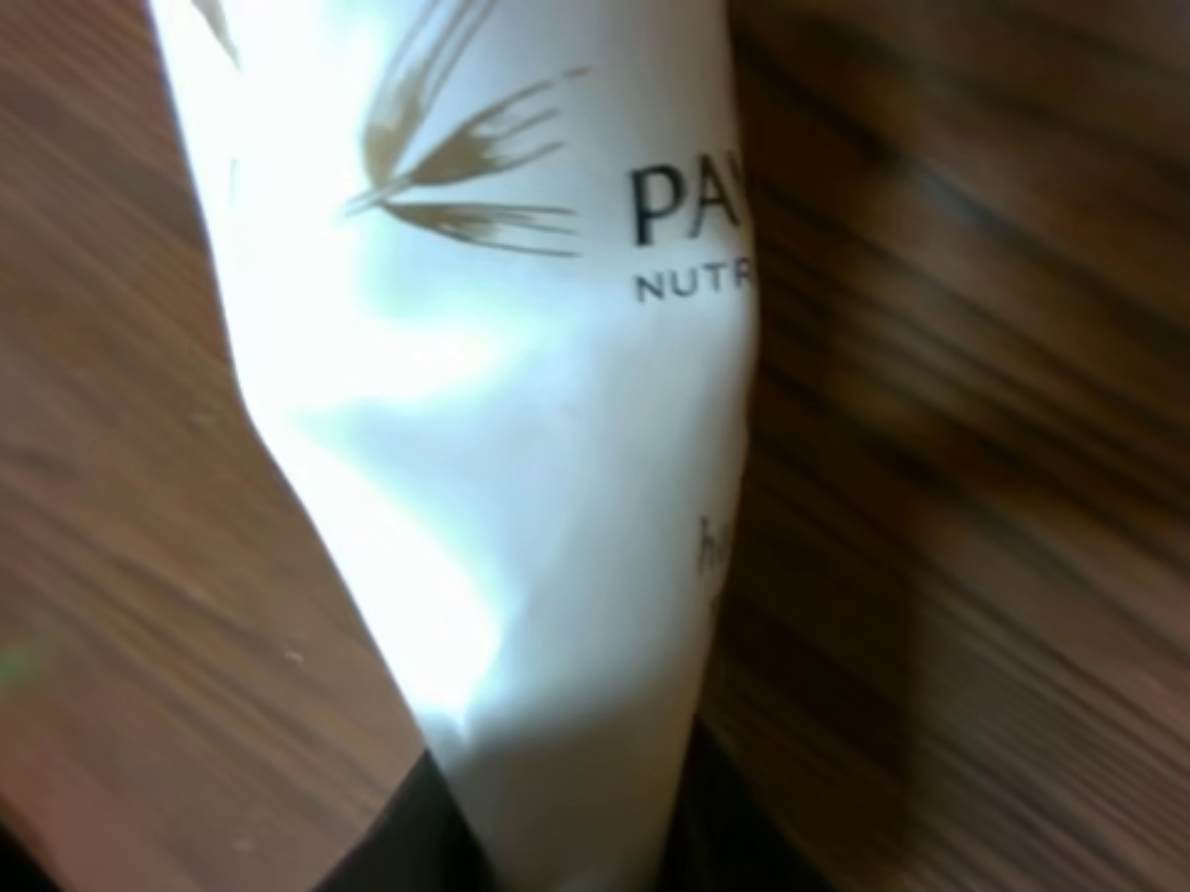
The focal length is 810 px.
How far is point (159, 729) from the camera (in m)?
0.231
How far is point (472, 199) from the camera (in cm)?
6.3
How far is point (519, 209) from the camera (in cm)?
6.3
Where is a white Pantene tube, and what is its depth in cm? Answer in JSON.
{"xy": [464, 152], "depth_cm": 6.2}
